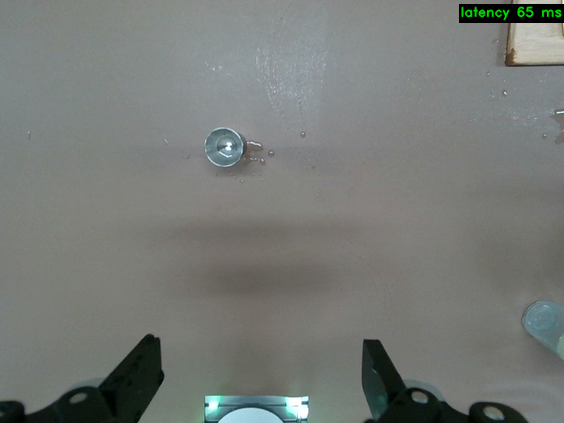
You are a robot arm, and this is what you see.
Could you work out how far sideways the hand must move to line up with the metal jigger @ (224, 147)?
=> left: 6.6 centimeters
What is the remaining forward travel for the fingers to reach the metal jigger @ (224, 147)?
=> 27.3 centimeters
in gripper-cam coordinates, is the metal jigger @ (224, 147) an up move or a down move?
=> up
